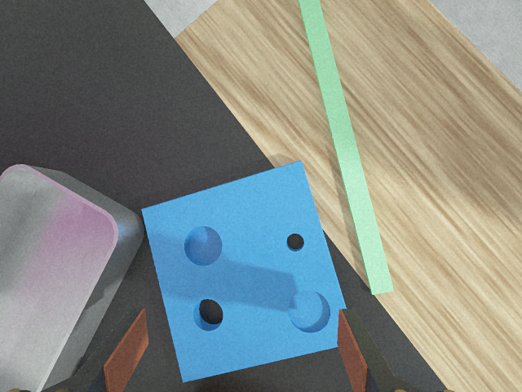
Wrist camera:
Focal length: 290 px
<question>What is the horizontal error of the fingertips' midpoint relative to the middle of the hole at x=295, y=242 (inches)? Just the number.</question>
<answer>1.8</answer>
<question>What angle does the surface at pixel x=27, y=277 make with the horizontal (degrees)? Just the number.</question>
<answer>0</answer>
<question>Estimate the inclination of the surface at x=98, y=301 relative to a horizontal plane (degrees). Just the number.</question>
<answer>90</answer>
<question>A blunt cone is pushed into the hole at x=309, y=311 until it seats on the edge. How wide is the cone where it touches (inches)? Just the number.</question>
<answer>0.9</answer>
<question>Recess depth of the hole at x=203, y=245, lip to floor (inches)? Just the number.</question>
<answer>0.3</answer>
